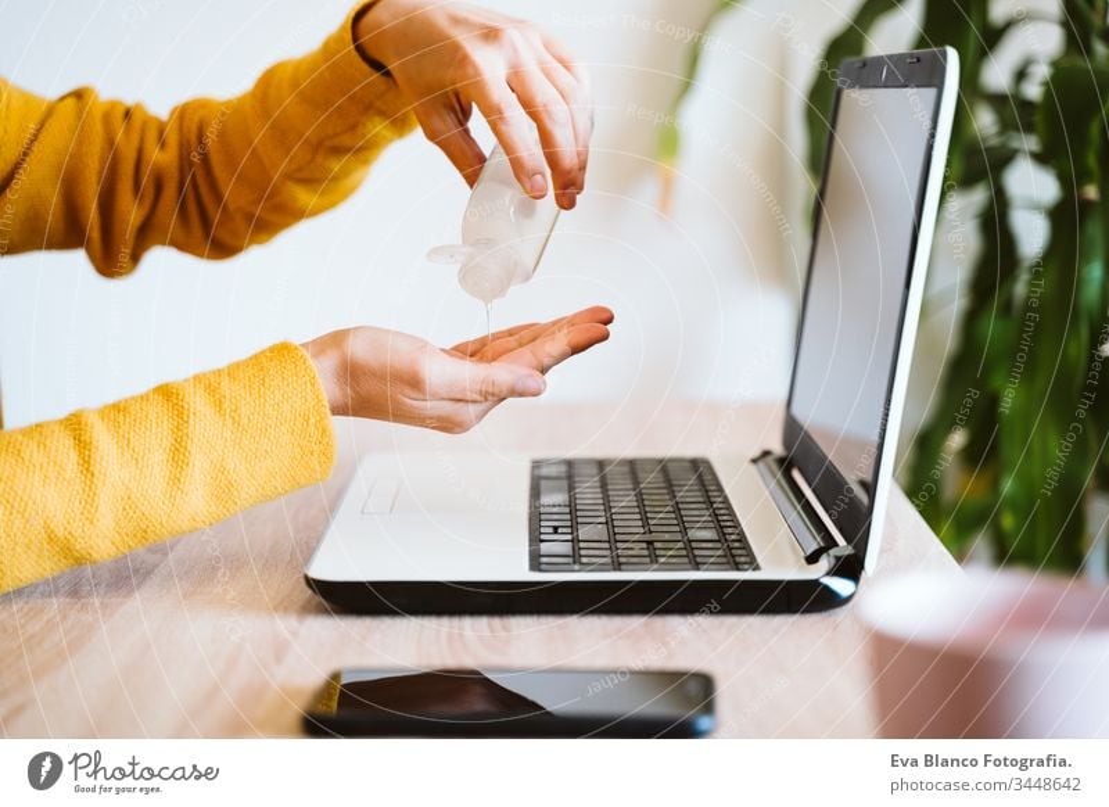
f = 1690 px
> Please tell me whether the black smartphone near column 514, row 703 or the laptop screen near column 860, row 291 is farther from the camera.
laptop screen
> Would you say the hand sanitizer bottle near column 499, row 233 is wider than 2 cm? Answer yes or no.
Yes.
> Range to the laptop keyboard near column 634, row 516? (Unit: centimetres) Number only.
81.8
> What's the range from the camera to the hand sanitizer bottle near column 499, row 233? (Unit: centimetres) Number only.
84.5
